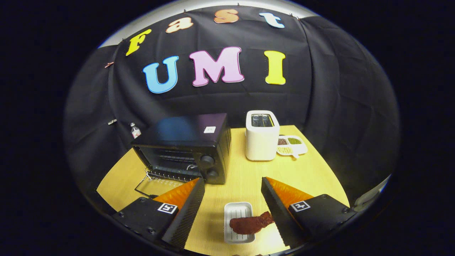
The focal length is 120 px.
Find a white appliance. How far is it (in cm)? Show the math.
Position in the image: (263, 126)
Edges: (245, 135), (278, 135)
Size in pixels = 278 - 245 = 33 px
Real size ≈ 11.4 cm
Depth = focal length * real size / size in pixels = 120 * 11.4 / 33 = 41.5 cm
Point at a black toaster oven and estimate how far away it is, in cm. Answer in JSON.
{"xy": [182, 148], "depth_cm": 27.1}
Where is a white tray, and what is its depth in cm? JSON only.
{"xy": [237, 210], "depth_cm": 22.9}
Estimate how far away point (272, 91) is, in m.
0.75
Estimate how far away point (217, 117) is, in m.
0.41
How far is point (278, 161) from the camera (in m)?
0.40
